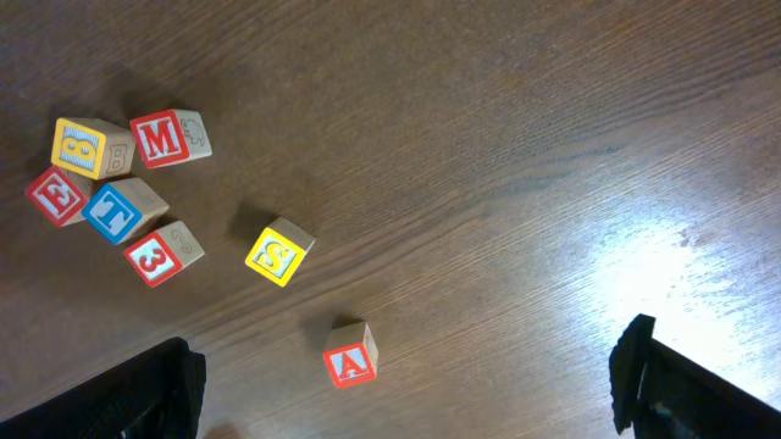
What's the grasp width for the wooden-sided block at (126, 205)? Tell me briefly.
Close to 41 mm.
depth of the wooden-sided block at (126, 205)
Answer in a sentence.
The depth is 251 mm.
